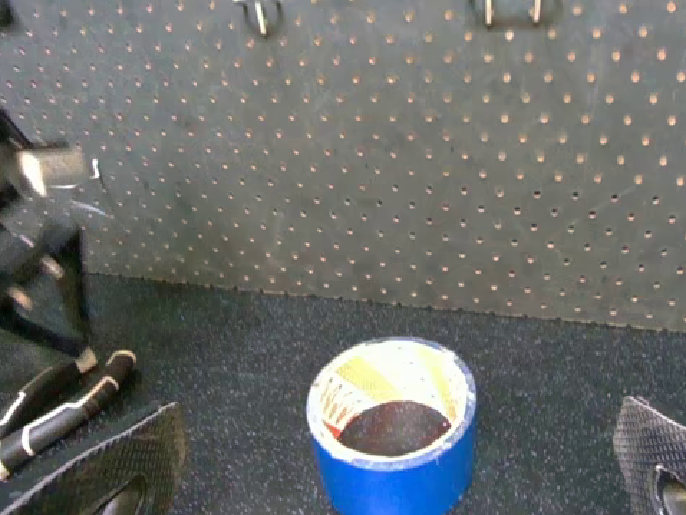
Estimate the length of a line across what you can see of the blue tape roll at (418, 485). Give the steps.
Real size ≈ 8.2 cm
Opposite edges: (309, 426), (474, 426)
Size in pixels = 474 - 309 = 165 px
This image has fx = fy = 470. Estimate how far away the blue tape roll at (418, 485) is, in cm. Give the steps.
Depth = focal length × real size / size in pixels = 470 × 8.2 / 165 = 23.4 cm
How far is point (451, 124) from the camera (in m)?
0.324
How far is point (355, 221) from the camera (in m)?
0.375
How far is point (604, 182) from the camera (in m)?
0.316
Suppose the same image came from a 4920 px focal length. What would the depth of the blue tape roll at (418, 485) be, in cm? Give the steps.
Depth = focal length × real size / size in pixels = 4920 × 8.2 / 165 = 244.5 cm
